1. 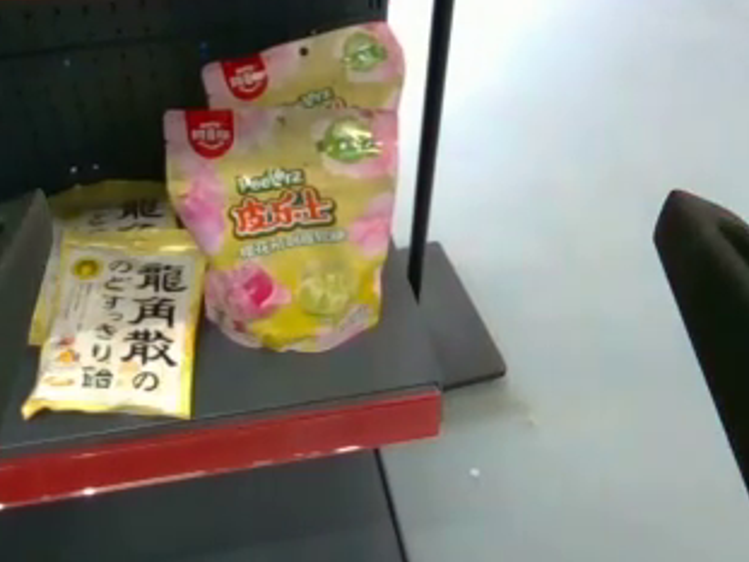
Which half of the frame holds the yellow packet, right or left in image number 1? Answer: left
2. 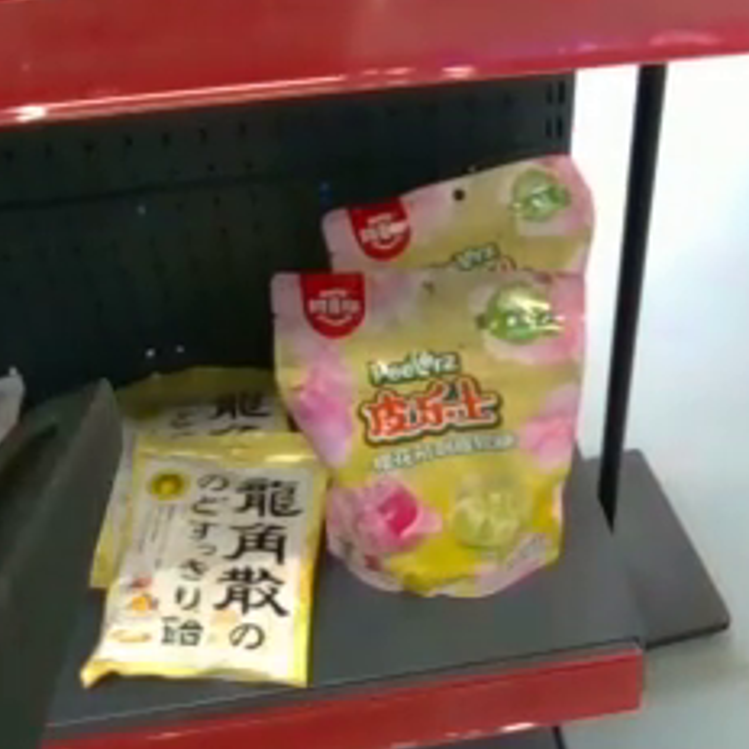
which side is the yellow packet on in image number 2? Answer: left
